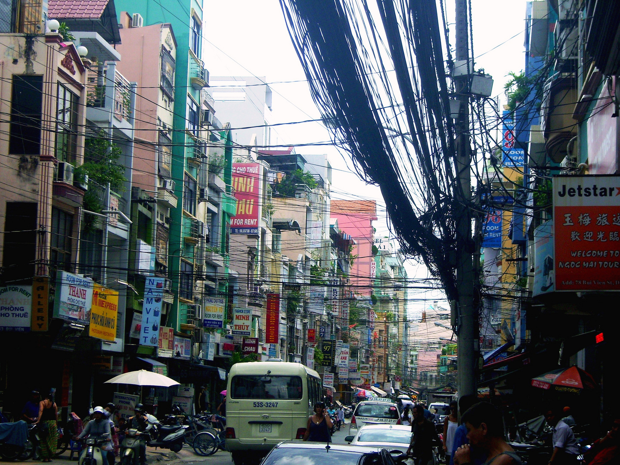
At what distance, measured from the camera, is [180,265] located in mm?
36592

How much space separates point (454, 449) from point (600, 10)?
635 centimetres

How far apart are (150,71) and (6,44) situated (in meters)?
13.6

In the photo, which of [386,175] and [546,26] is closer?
[386,175]

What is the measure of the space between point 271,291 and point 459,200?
42.7 m

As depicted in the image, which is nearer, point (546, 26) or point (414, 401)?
point (546, 26)

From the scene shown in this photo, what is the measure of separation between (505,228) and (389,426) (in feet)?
99.1

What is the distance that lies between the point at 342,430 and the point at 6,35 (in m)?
31.2

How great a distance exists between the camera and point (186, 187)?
37.5 m

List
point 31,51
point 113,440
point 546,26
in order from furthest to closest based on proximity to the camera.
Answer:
point 546,26
point 31,51
point 113,440

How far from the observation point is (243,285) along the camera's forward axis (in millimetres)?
48280

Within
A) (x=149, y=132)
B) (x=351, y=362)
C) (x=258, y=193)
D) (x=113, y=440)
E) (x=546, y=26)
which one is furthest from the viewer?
(x=351, y=362)

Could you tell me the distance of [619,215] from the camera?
10009mm

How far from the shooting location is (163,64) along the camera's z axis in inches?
1375

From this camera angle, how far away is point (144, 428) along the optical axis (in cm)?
1889

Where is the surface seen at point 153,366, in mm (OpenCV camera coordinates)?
(-6891, 5905, 30951)

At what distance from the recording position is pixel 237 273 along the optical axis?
46280mm

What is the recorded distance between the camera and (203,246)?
1580 inches

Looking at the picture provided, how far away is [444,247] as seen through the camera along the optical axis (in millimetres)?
13524

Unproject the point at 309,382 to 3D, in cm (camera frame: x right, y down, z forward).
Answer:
(-1, 429, 2003)

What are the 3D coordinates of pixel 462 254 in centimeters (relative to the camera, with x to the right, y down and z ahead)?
(282, 41, 1302)

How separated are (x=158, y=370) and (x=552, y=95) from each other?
21.4 metres

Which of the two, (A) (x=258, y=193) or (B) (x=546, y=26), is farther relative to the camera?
(A) (x=258, y=193)
